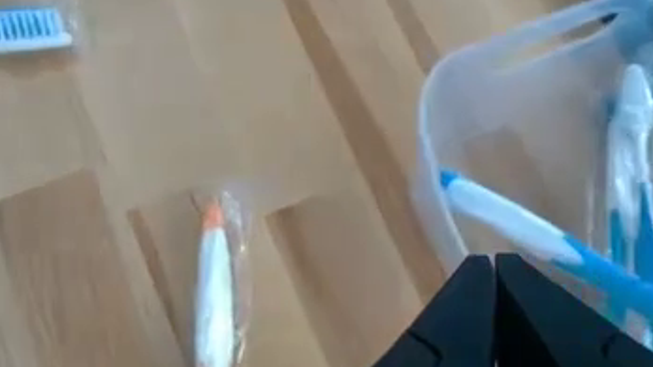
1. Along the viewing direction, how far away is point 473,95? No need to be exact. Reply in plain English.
In camera coordinates, point 473,95 has a depth of 0.27 metres.
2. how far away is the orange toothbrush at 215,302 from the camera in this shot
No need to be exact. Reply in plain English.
The scene depth at the orange toothbrush at 215,302 is 0.24 metres.
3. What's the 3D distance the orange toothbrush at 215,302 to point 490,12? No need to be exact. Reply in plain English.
The orange toothbrush at 215,302 and point 490,12 are 0.18 metres apart.
